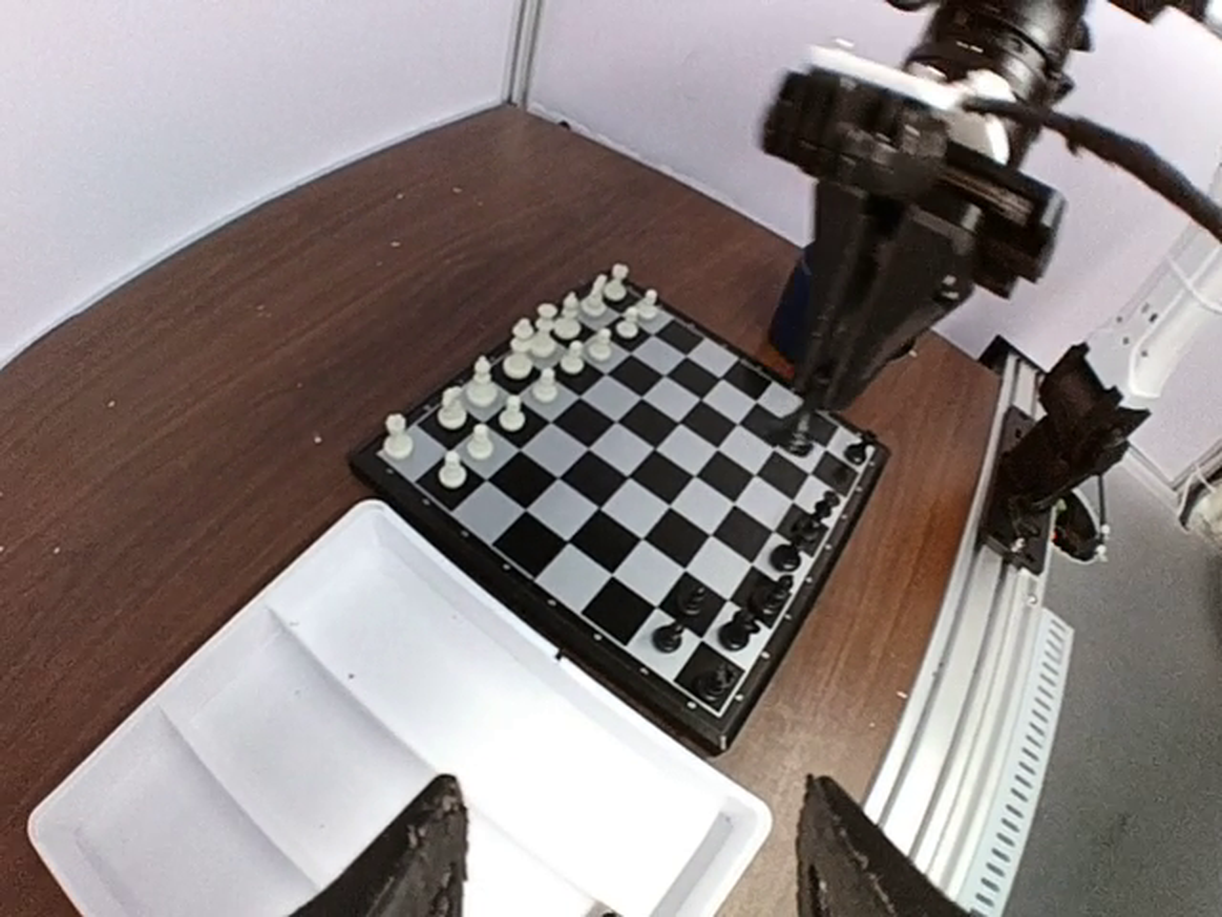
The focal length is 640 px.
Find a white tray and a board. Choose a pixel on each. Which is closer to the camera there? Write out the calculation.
White tray: pixel (371, 677), depth ≈ 31.4 cm
Board: pixel (621, 520), depth ≈ 39.0 cm
Depths: 31.4 < 39.0
Closer to the camera: white tray
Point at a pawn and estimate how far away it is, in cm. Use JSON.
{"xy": [569, 363], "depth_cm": 45.0}
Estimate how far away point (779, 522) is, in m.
0.41
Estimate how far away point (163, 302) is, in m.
0.43
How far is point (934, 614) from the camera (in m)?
0.42
